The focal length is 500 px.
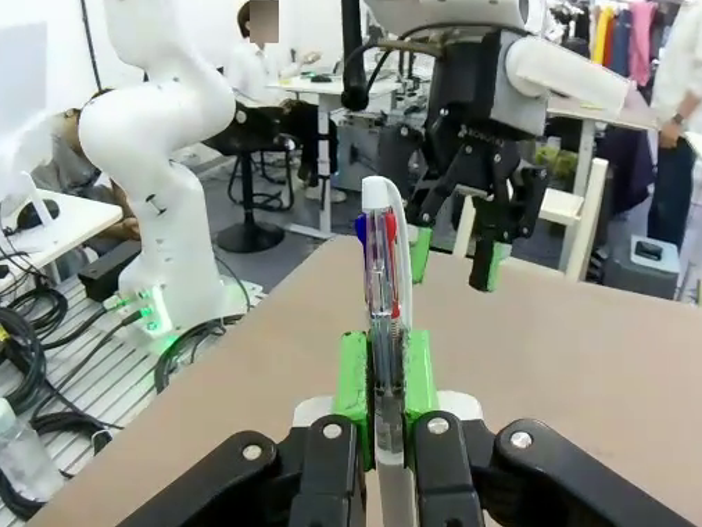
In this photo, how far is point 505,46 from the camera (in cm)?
28.8

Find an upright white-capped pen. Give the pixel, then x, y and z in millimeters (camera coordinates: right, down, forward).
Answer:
(383, 242), at (8, -5, 128)

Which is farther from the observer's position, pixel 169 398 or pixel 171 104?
pixel 171 104

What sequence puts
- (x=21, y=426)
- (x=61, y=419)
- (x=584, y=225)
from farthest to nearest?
(x=584, y=225), (x=61, y=419), (x=21, y=426)

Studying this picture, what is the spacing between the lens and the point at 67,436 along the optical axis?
57.2cm

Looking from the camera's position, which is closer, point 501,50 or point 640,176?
point 501,50

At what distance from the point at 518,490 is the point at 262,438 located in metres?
0.052

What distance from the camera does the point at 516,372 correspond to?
0.499 m

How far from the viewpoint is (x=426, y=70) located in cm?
243.0

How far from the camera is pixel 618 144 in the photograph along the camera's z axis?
2.661 m

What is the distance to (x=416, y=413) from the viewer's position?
0.358 feet

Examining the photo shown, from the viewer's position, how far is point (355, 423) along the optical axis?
0.107 metres

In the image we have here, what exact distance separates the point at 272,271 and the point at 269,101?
33.59 inches

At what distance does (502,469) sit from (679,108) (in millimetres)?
2002

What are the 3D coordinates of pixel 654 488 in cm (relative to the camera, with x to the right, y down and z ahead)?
(25.8, 19.8, 34.9)

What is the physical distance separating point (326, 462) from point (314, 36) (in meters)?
4.149

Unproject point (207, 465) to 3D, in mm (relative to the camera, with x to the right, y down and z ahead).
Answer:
(-28, 39, 91)

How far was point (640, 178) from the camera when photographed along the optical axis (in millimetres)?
2675
